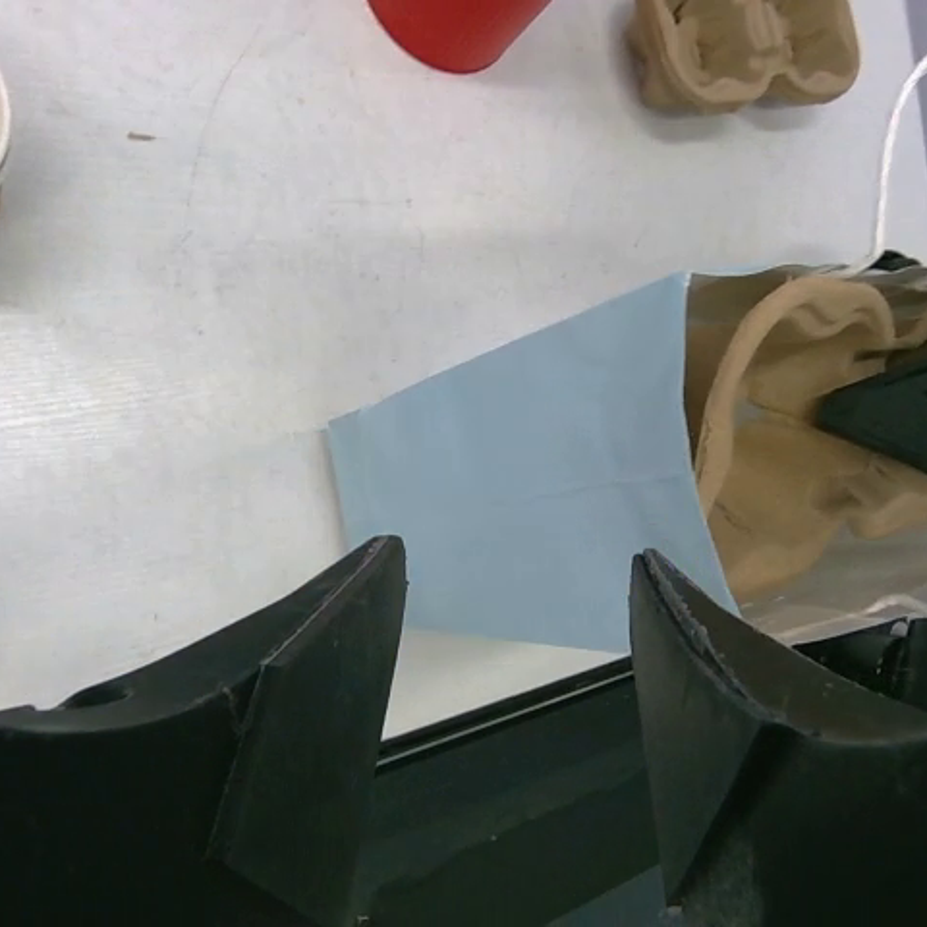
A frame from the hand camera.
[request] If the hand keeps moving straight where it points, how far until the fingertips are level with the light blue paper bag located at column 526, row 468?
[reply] About 0.074 m
